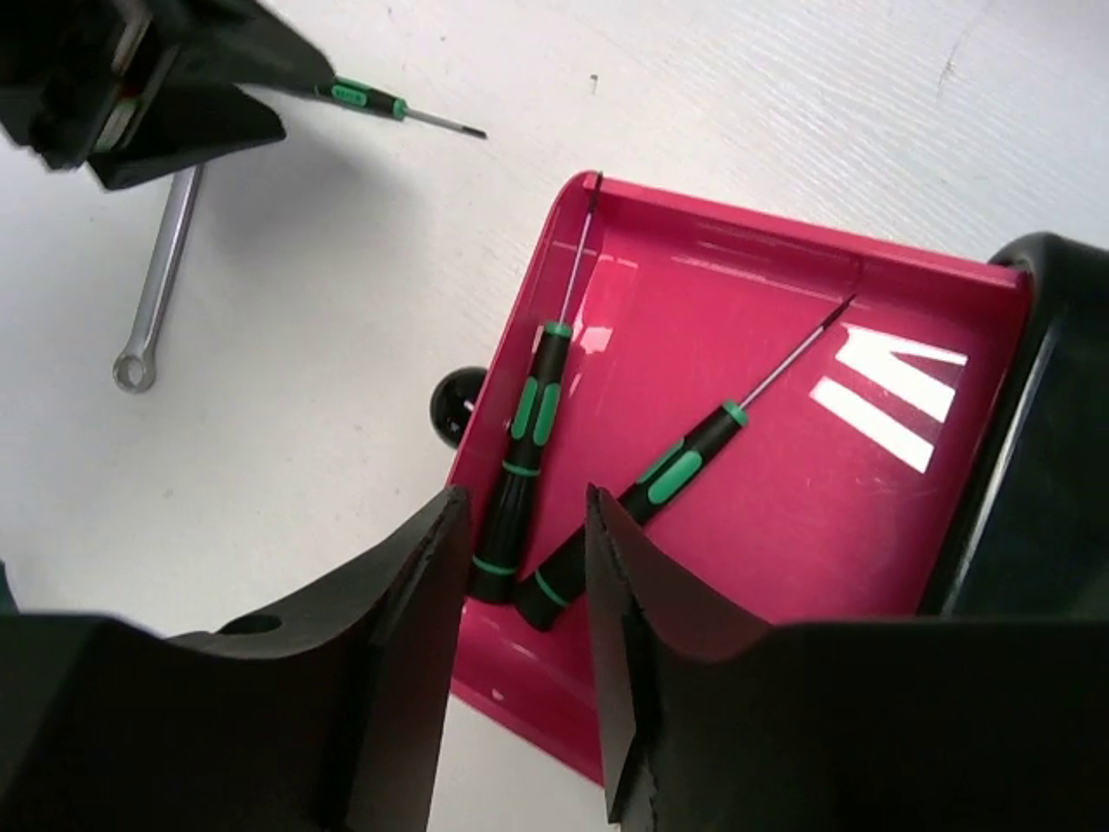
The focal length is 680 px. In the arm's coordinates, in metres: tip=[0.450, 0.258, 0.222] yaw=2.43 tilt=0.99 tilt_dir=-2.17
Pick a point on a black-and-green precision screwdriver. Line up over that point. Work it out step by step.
Black-and-green precision screwdriver: pixel (506, 524)
Spot straight below the gripper: (575, 499)
Error right in the picture ≈ -0.023 m
Error up in the picture ≈ -0.009 m
Picture right, in the arm's axes = (cos(yaw), sin(yaw)) = (cos(2.43), sin(2.43)) = (-0.757, 0.653)
Picture up, in the arm's axes = (-sin(yaw), cos(yaw)) = (-0.653, -0.757)
Move = error right × picture right + error up × picture up = -0.023 × (-0.757, 0.653) + (-0.009) × (-0.653, -0.757) = (0.023, -0.008) m
Target = tip + move = (0.450, 0.258) + (0.023, -0.008) = (0.473, 0.250) m
Length of the move = √(0.023² + (-0.008)²) = 0.024 m
Lined up already (within 0.02 m)? 0.024 ≥ 0.02, so no
